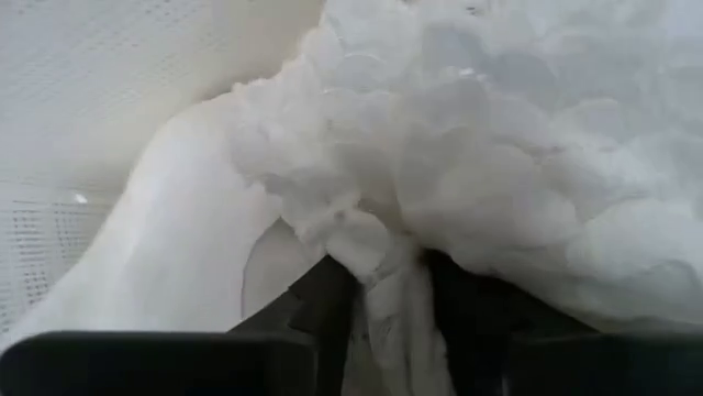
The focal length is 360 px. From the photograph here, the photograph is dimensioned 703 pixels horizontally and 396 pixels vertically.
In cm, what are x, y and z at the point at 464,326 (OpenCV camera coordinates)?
(2.4, 2.8, 8.0)

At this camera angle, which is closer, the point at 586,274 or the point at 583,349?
the point at 583,349

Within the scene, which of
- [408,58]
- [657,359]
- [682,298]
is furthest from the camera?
[408,58]

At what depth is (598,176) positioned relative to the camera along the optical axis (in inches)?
2.79

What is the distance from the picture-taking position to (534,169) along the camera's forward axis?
0.237 feet

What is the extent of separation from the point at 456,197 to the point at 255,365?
0.184ft

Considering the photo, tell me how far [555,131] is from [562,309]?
0.119ft

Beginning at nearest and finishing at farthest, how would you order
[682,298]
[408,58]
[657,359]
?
1. [657,359]
2. [682,298]
3. [408,58]

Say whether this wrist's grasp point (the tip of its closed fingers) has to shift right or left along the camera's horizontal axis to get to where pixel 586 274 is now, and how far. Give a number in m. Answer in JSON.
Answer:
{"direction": "right", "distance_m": 0.032}

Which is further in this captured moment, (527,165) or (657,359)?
(527,165)

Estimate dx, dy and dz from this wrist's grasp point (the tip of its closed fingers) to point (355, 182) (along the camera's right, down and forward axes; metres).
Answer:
(-0.011, -0.023, -0.017)

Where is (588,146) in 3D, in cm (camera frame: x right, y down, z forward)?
(4.8, -1.1, 7.4)

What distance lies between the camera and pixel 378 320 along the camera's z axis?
8.8 cm

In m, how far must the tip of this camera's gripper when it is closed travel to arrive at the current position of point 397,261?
0.022

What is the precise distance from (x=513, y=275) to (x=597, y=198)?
22mm

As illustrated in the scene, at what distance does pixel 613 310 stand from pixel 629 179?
27 mm

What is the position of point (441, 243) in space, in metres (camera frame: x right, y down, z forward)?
(0.020, 0.010, 0.084)

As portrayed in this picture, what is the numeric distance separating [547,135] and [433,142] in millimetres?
23

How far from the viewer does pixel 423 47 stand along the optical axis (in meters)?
0.083

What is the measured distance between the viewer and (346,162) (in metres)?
0.092

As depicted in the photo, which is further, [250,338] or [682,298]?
[682,298]

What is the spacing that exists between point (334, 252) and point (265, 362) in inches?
2.10

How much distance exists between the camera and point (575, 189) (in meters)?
0.071

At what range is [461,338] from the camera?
0.267ft

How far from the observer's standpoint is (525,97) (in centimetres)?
7.6

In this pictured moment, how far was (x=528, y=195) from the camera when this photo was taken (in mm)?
72
